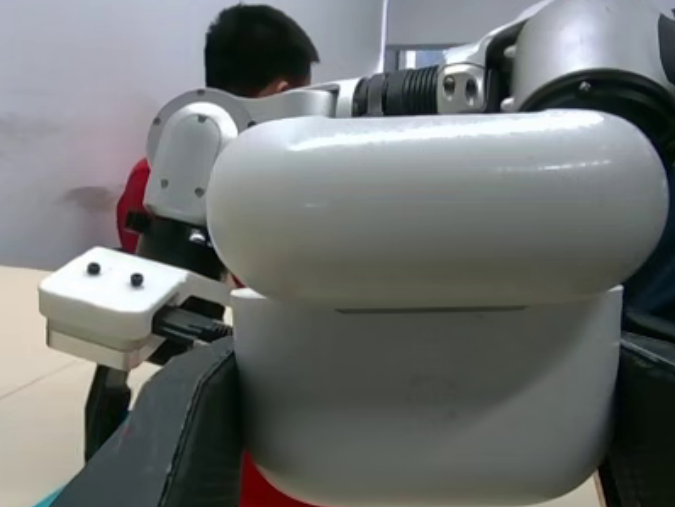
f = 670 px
Looking through the camera, the surface at (172, 343) is about 0.273 metres away.
Looking through the camera, the surface at (496, 302) is about 0.079 metres away.
Looking through the camera, the surface at (604, 143) is about 0.073 metres away.
Looking through the camera, the surface at (669, 122) is about 0.277 metres away.
Looking through the camera, the surface at (134, 358) is about 0.263 metres away.
Looking through the camera, the surface at (190, 472) is about 0.066 metres away.
